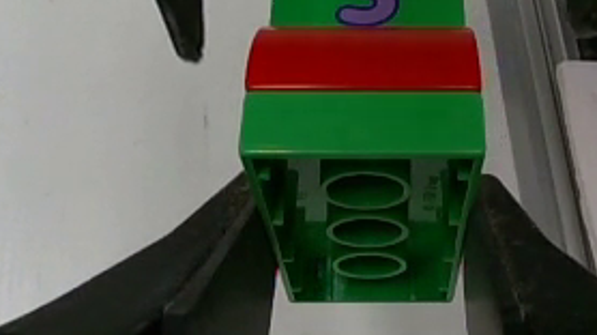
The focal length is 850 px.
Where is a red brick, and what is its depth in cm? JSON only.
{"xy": [361, 61], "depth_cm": 11.8}
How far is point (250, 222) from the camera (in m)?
0.119
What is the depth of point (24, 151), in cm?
38.3
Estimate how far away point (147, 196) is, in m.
0.387
